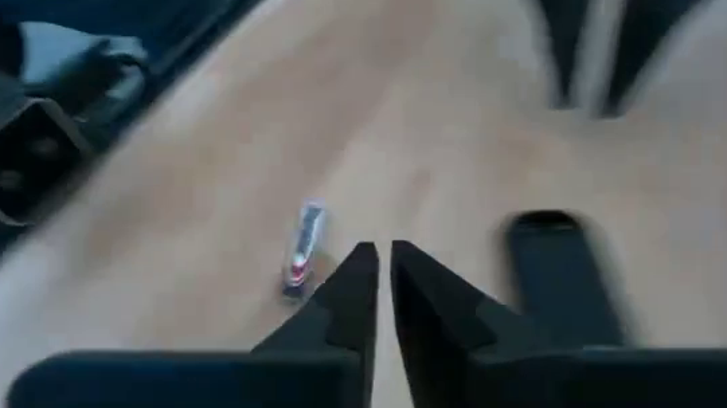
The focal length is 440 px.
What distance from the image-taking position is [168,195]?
18.6 cm

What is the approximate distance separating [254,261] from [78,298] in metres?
0.066

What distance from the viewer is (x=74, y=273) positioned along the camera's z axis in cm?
16.4

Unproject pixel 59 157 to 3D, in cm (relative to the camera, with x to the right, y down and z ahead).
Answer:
(-12.5, -1.9, 17.4)

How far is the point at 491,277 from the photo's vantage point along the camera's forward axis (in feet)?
0.619

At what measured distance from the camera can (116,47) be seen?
0.676 ft

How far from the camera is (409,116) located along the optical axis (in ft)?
0.748

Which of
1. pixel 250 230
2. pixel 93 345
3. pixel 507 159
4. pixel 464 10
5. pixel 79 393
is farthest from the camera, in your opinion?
pixel 464 10

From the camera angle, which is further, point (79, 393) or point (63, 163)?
point (63, 163)

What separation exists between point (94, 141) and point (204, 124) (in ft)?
0.159

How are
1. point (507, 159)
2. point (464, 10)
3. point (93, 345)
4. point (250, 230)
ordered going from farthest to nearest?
point (464, 10) → point (507, 159) → point (250, 230) → point (93, 345)

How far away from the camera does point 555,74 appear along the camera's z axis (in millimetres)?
213

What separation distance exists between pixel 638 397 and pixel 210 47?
25.0cm

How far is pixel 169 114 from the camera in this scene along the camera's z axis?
0.212m

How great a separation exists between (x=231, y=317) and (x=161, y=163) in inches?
3.19

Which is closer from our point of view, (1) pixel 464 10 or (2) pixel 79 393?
(2) pixel 79 393

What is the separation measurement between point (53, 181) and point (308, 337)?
0.544 feet

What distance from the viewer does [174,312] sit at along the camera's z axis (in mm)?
162

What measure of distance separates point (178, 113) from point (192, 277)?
89mm

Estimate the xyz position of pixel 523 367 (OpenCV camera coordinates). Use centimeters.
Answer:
(1.7, 1.7, 4.8)

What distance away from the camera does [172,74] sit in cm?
22.5

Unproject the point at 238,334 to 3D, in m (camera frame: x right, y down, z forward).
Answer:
(-0.046, 0.048, 0.161)
